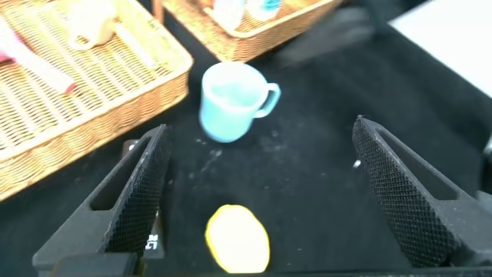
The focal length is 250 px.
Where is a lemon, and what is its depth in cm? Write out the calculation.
Pixel: (239, 238)
Edges: (205, 239), (268, 239)
Apparent span = 268 - 205 = 63 px
True span: about 6.8 cm
Depth = focal length * true span / apparent span = 250 * 6.8 / 63 = 27.0 cm
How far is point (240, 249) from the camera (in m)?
0.253
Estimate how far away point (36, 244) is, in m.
0.253
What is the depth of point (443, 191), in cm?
8.1
